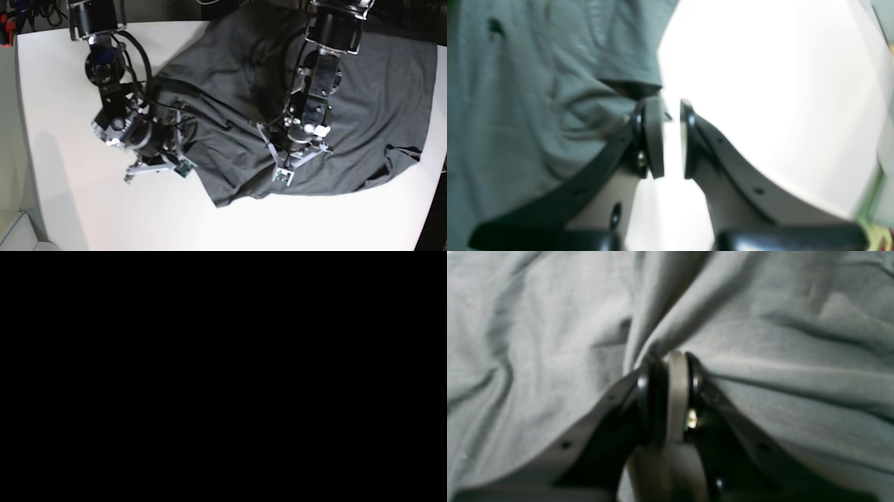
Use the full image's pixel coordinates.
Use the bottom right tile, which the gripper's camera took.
The z-distance from the camera to pixel (694,342) is 4.5 inches.
The range from the camera to the t-shirt at pixel (781,353) is 4.4 inches.
Pixel (616,406) sits 3.0 inches from the camera.
In this image, the depth of pixel (830,454) is roughly 4.0 inches.
